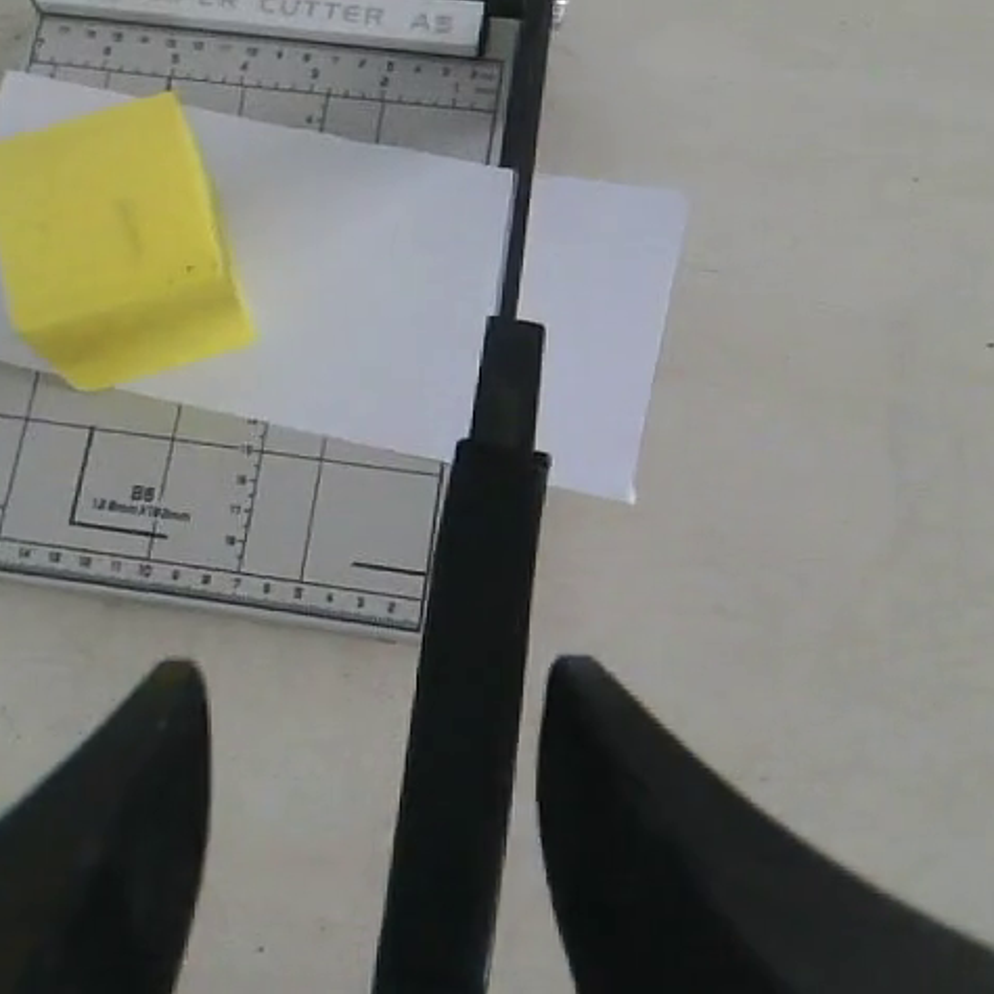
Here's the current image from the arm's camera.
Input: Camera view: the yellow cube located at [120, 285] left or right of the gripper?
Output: left
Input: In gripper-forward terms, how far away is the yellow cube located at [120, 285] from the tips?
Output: 7.5 in
